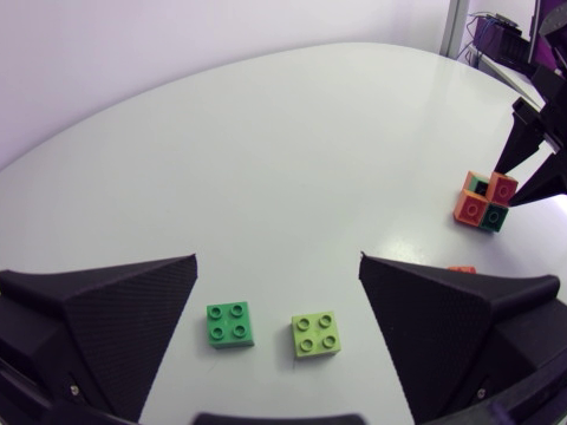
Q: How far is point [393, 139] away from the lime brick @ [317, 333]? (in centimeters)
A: Roughly 29.4 cm.
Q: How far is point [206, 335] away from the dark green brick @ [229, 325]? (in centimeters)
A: Roughly 3.0 cm.
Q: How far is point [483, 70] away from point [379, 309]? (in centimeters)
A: Roughly 152.6 cm.
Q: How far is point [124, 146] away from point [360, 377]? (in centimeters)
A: Roughly 41.0 cm.
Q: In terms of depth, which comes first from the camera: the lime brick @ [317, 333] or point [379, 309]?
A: Point [379, 309].
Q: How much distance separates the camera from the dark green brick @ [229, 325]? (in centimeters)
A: 17.9 cm or so.
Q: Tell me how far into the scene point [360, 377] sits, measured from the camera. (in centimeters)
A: Looks like 16.9 cm.
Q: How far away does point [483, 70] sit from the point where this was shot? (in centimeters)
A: About 95.3 cm from the camera.
